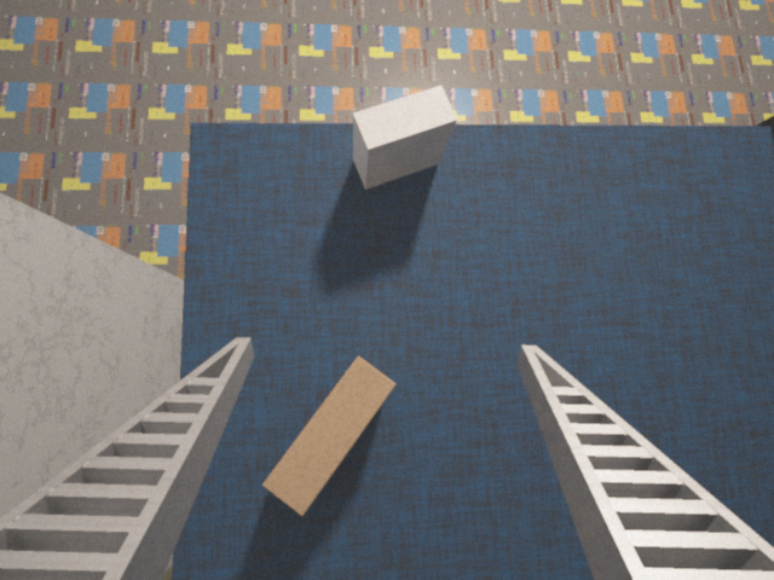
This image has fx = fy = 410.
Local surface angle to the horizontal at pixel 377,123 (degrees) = 0
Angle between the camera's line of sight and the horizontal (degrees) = 79
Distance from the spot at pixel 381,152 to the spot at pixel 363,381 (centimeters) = 21.0
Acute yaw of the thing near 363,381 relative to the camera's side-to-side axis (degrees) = 54
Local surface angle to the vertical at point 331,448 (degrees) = 90
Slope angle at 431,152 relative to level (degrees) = 90
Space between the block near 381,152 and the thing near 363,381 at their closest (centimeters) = 18.3
